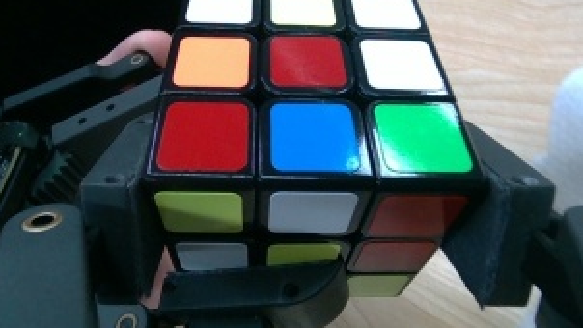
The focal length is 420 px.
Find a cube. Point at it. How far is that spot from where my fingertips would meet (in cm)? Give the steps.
Where the fingertips would meet: pixel (294, 138), depth ≈ 11.2 cm
Cube: pixel (307, 64), depth ≈ 8.3 cm
Ahead = object depth - fingertip depth = 8.3 - 11.2 = -2.9 cm
Right of the fingertips ≈ 0.0 cm
Down from the fingertips ≈ -1.6 cm
Total distance = √(ahead² + right² + down²) = √((-2.9)² + 0.0² + (-1.6)²) = 3.3 cm
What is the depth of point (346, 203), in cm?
7.3
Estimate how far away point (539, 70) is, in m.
0.20
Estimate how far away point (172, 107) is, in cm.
7.7
